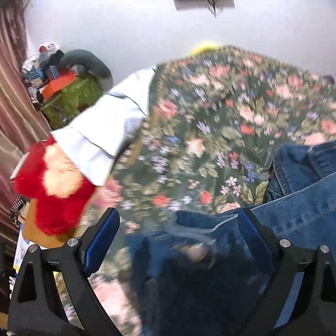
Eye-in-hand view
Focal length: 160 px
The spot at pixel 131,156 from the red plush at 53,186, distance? 19 cm
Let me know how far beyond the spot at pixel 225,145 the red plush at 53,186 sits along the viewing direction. 4 cm
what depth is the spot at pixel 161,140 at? 29 cm
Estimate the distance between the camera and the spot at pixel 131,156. 29 cm
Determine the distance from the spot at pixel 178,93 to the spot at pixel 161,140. 16 cm
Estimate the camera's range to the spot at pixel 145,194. 24 cm
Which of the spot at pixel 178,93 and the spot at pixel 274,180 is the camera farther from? the spot at pixel 178,93
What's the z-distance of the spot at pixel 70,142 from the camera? 33 cm
